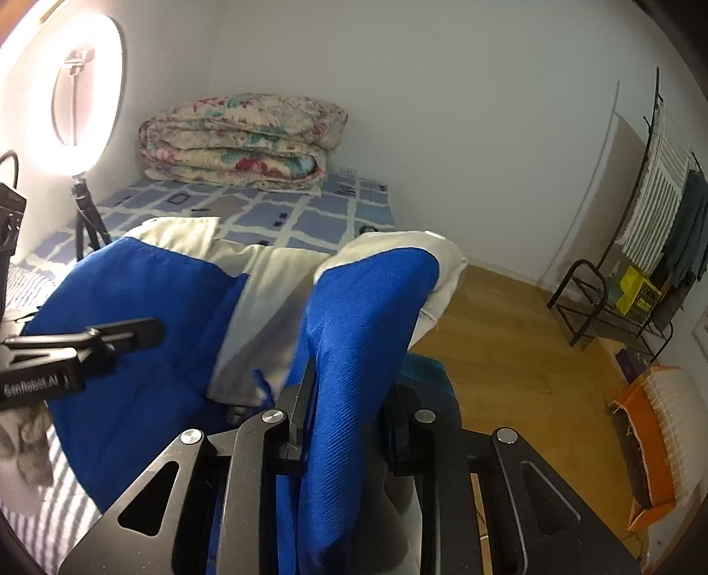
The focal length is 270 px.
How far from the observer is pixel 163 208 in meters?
0.59

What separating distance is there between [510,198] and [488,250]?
0.33 meters

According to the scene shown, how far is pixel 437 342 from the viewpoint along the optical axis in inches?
33.51

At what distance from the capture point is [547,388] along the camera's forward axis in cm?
76.8

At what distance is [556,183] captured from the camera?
1.07 m

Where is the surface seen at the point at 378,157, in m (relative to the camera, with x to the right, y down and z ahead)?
(0.157, -0.632, 1.150)

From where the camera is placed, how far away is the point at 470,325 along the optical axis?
963 mm

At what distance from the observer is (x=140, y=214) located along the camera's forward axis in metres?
0.54

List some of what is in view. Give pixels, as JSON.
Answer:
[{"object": "ring light", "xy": [85, 89]}]

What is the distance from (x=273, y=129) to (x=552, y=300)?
5.253ft

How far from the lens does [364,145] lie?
112.1 cm

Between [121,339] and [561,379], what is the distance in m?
1.28

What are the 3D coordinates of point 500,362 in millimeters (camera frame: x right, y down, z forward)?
(553, 246, 834)

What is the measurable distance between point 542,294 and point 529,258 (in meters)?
0.24

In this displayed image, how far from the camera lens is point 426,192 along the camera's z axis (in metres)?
1.23

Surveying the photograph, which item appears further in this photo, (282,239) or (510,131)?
(510,131)

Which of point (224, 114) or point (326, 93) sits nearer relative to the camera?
point (224, 114)

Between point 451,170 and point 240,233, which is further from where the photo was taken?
point 451,170
